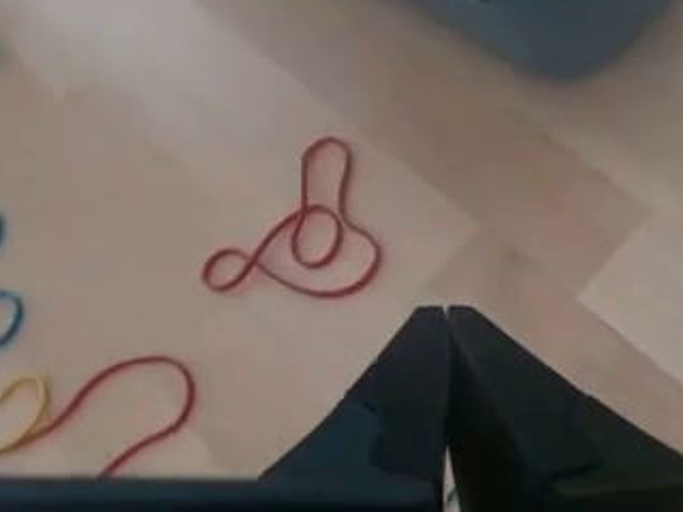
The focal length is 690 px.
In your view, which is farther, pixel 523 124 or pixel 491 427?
pixel 523 124

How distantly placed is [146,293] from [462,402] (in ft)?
0.82

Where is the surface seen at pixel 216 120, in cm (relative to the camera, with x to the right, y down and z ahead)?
(-6.1, -6.7, 34.4)

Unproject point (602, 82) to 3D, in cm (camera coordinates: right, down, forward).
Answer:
(11.0, -7.3, 28.2)

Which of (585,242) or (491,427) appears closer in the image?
(491,427)

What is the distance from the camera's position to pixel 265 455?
0.876 ft

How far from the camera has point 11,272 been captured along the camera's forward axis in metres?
0.35

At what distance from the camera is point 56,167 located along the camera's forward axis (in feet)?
1.21

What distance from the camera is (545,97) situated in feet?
0.95

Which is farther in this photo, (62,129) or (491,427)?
(62,129)

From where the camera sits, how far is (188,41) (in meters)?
0.37

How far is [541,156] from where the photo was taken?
0.28 metres

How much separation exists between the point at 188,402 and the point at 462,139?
158 millimetres

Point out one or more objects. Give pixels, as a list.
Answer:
- red band (302, 248)

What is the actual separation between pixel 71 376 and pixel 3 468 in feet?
0.15

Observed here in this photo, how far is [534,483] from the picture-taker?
64mm

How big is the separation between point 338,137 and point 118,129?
0.410 feet

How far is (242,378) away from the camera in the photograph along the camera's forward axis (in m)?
0.28
